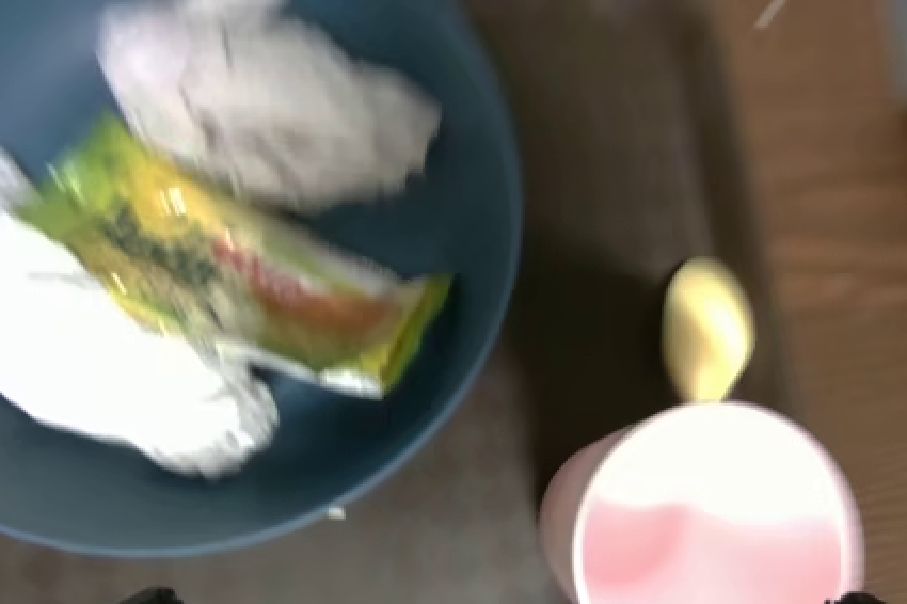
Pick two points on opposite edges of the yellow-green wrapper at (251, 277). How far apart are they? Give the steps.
Actual size ≈ 12.6 cm
Opposite edges: (49, 181), (413, 355)
Apparent size = √((413 - 49)² + (355 - 181)²) = 403 px
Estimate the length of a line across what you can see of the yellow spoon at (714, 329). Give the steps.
Actual size ≈ 3.7 cm
Opposite edges: (662, 329), (754, 329)
Apparent size = 754 - 662 = 92 px
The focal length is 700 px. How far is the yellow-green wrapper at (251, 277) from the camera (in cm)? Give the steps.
Distance from the camera = focal length × actual size / apparent size = 700 × 12.6 / 403 = 21.9 cm
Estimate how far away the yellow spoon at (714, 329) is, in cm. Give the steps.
Distance from the camera = focal length × actual size / apparent size = 700 × 3.7 / 92 = 28.2 cm
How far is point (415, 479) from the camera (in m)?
0.246
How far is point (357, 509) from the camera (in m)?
0.241
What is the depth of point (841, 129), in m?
0.293
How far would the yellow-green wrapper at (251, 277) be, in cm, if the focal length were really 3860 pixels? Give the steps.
Distance from the camera = focal length × actual size / apparent size = 3860 × 12.6 / 403 = 120.7 cm
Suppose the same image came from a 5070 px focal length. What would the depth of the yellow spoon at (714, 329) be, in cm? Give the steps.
Distance from the camera = focal length × actual size / apparent size = 5070 × 3.7 / 92 = 203.9 cm
